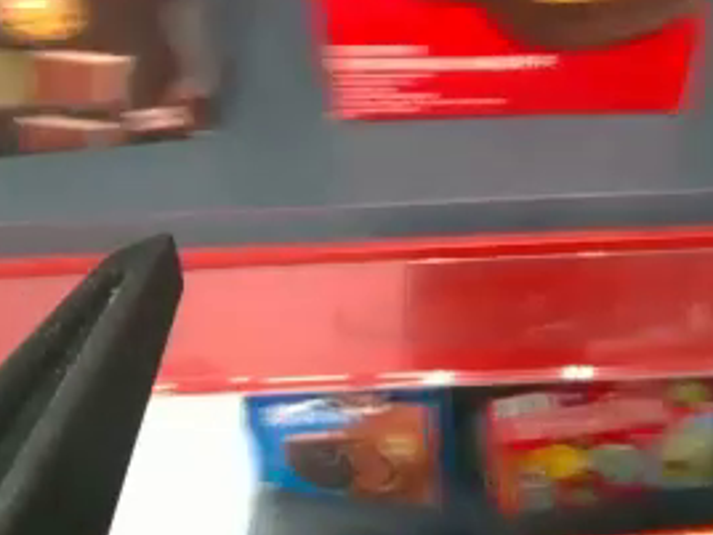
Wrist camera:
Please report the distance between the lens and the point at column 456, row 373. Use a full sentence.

The depth of the point at column 456, row 373 is 21.3 cm.

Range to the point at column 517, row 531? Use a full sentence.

The z-distance from the camera to the point at column 517, row 531 is 52.5 cm.

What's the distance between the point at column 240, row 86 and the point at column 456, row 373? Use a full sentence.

The straight-line distance between the point at column 240, row 86 and the point at column 456, row 373 is 10.2 cm.

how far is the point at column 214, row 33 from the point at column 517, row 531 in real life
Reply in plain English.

Straight-line distance, the point at column 517, row 531 to the point at column 214, row 33: 37.5 cm.

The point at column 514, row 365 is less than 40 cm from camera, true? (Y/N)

Y

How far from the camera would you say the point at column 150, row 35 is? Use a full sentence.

The estimated depth of the point at column 150, row 35 from the camera is 22.1 cm.

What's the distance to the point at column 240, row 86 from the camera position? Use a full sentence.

From the lens, the point at column 240, row 86 is about 25.0 cm away.

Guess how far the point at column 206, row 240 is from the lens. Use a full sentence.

The point at column 206, row 240 has a depth from the camera of 21.6 cm.

